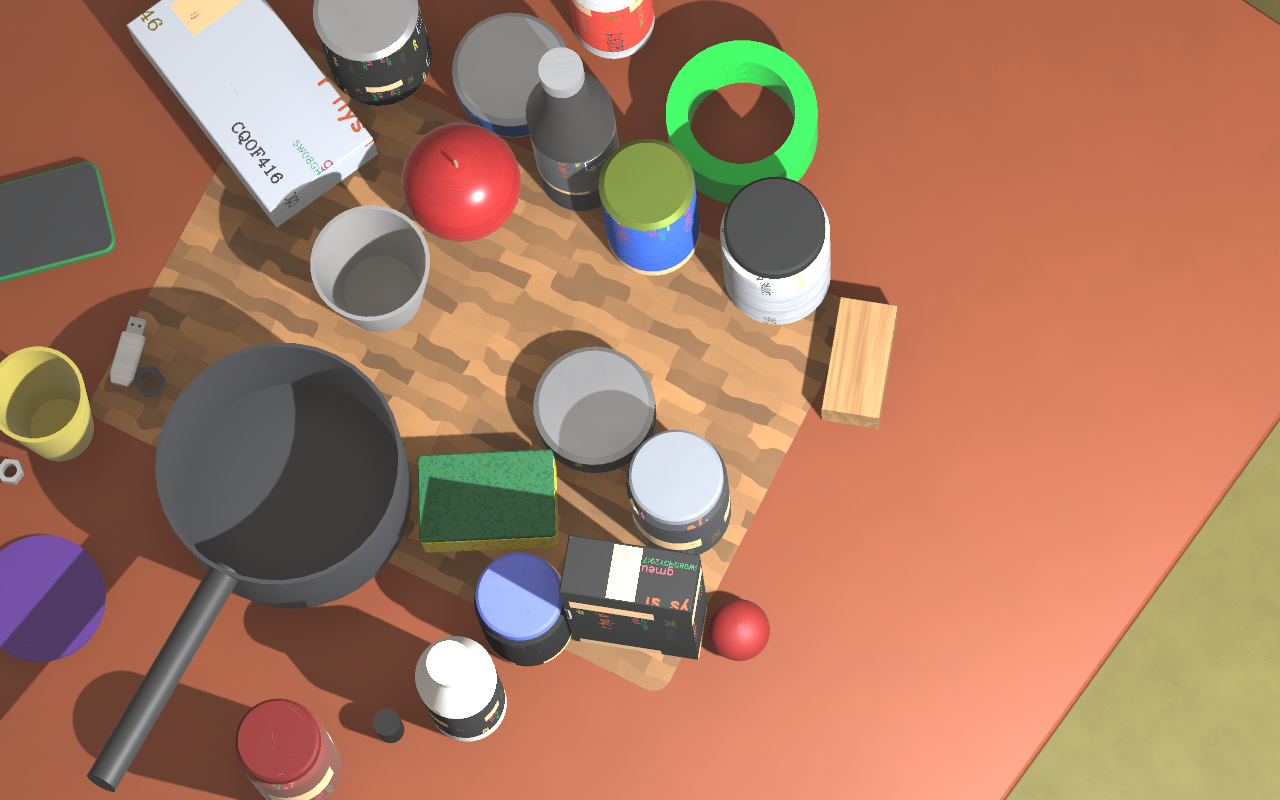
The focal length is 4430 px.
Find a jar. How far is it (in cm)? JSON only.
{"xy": [522, 609], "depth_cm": 299.0}
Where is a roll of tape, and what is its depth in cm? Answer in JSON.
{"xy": [733, 70], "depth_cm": 315.1}
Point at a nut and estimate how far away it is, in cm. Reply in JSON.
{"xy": [16, 476], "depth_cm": 312.3}
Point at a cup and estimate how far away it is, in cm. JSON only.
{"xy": [371, 267], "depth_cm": 315.3}
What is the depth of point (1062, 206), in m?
3.145
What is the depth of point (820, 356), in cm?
312.6
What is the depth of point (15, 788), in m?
3.078
